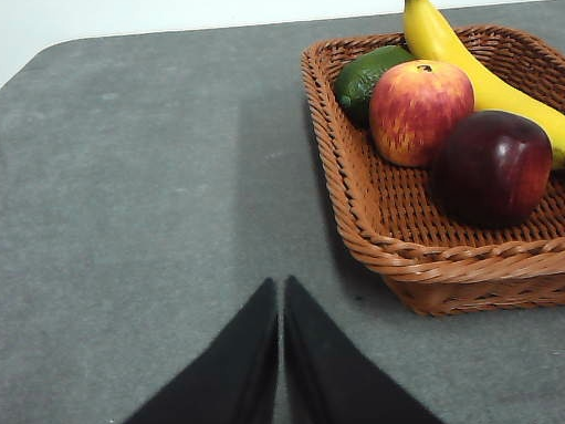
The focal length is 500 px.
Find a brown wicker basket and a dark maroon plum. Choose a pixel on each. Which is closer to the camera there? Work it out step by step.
Brown wicker basket: pixel (450, 259), depth ≈ 21.0 cm
Dark maroon plum: pixel (491, 168), depth ≈ 26.5 cm
Compare the depths: 21.0 < 26.5
Closer: brown wicker basket
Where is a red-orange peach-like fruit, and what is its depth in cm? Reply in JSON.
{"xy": [418, 111], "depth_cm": 31.9}
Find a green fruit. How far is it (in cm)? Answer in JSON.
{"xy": [368, 76], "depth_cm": 38.2}
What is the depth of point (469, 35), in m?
0.44
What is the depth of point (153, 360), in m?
0.25
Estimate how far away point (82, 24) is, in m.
0.69
